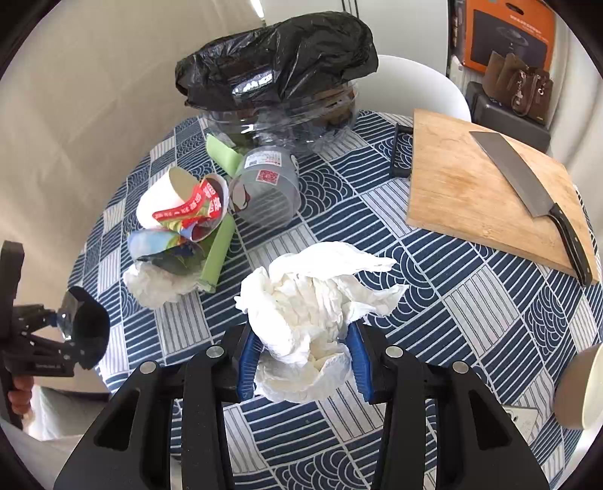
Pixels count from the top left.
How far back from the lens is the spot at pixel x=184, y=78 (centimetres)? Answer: 19.0cm
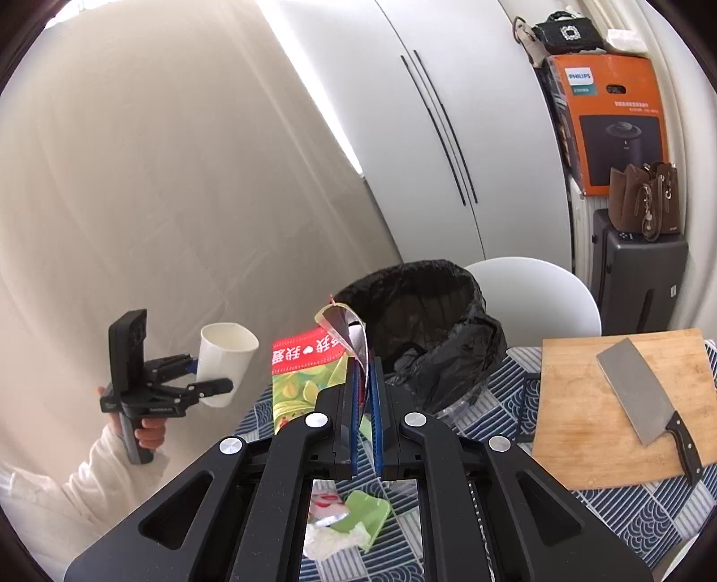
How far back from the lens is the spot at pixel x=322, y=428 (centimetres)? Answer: 7.4cm
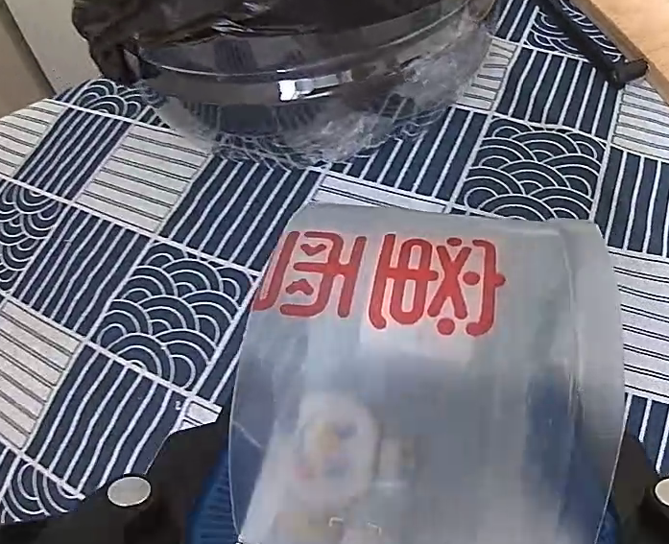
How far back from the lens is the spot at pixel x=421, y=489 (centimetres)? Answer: 8.1cm
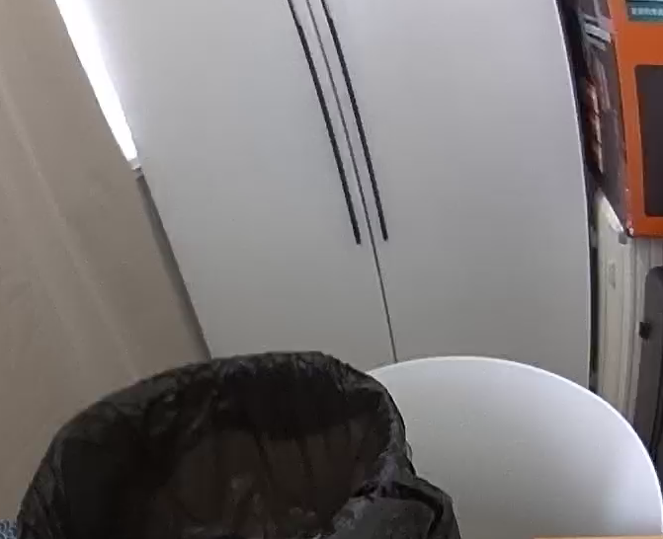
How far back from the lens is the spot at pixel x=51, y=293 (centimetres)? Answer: 105.8cm
